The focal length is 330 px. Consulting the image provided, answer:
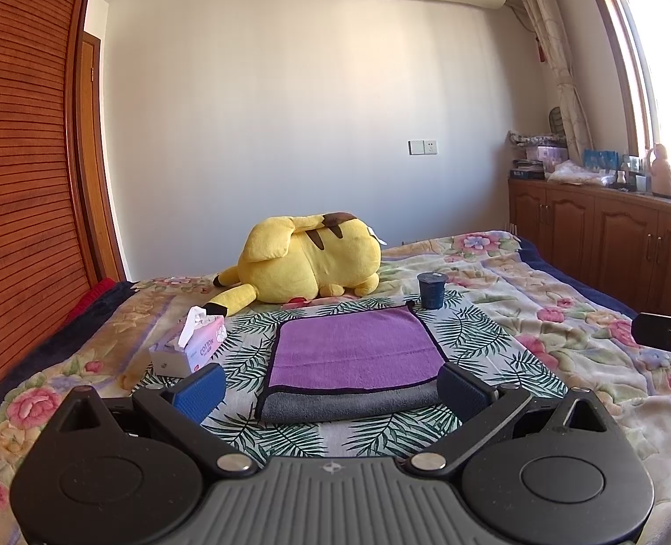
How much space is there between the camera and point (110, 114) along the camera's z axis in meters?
1.558

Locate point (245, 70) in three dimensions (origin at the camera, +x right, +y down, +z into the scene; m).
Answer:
(-0.518, -1.175, 1.592)

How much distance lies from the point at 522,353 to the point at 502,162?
1754mm

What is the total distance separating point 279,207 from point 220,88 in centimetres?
81.9

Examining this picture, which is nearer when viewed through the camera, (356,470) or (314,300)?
(356,470)

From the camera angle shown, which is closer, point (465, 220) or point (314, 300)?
point (314, 300)

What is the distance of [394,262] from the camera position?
108.4 cm

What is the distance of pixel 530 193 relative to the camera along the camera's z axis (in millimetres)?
1651

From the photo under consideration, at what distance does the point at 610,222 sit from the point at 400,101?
1302 millimetres

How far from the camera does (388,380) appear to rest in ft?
1.520

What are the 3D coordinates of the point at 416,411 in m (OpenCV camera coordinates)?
(0.106, 0.180, 0.391)

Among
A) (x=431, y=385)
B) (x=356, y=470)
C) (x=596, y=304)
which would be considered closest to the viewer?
(x=356, y=470)

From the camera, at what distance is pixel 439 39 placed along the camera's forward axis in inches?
62.51

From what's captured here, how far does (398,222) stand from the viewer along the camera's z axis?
1912mm

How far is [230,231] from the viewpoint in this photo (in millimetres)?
1866

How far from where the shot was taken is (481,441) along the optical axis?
2.49 inches

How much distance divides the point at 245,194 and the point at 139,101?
96.3cm

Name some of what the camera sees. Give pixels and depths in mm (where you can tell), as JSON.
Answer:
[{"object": "yellow plush toy", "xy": [309, 258], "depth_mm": 859}, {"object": "pink tissue box", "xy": [190, 348], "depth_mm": 504}, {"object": "wooden wardrobe", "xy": [26, 183]}, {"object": "purple towel", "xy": [353, 351], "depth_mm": 551}, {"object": "dark blue cup", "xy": [431, 290], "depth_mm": 680}, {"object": "palm-leaf cloth", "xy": [476, 333], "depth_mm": 568}]
